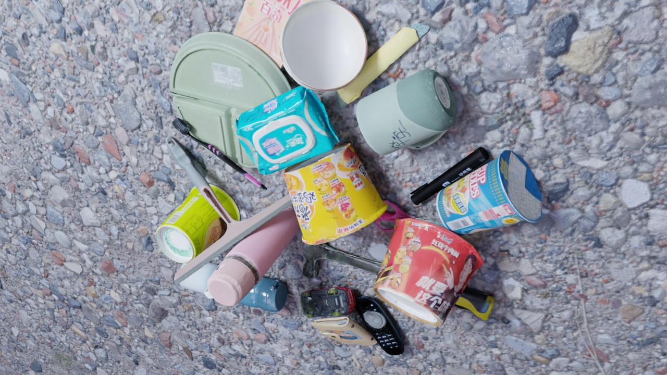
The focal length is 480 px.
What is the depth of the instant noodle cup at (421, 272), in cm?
68.4
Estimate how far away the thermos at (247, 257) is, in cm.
77.8
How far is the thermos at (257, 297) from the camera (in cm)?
94.2
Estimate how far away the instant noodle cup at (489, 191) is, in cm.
63.6
